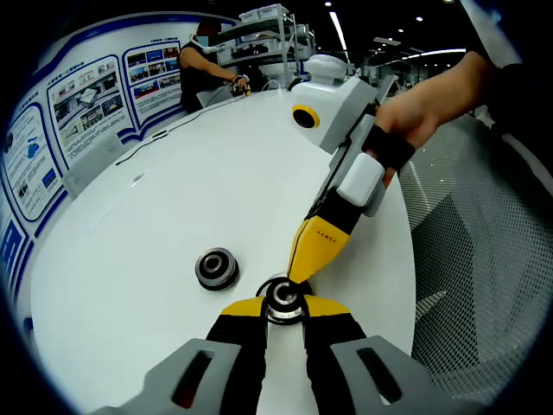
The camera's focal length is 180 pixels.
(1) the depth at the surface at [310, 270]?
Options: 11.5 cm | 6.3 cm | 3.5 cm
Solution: 11.5 cm
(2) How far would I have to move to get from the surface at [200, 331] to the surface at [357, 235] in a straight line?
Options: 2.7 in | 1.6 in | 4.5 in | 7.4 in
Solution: 7.4 in
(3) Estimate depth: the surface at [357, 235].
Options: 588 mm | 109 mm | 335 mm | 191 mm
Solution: 191 mm
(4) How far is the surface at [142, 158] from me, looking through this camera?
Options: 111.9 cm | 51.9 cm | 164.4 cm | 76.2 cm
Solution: 51.9 cm
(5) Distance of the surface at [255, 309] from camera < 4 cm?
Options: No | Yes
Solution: No
